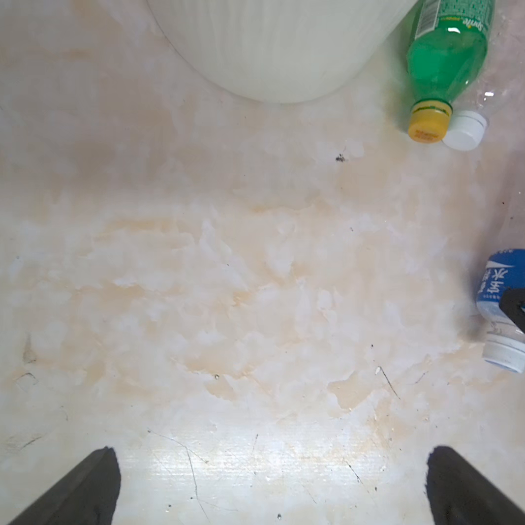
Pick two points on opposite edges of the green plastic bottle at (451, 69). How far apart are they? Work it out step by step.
Physical span ≈ 5.5 cm
Edges: (407, 63), (477, 74)
Apparent span = √((477 - 407)² + (74 - 63)²) = 71 px
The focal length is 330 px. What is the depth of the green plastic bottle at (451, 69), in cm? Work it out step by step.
Depth = focal length · physical span / apparent span = 330 · 5.5 / 71 = 25.6 cm
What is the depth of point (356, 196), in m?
0.296
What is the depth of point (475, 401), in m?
0.313
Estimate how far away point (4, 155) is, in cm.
25.1
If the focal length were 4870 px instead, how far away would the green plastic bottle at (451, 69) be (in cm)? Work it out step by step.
Depth = focal length · physical span / apparent span = 4870 · 5.5 / 71 = 377.3 cm
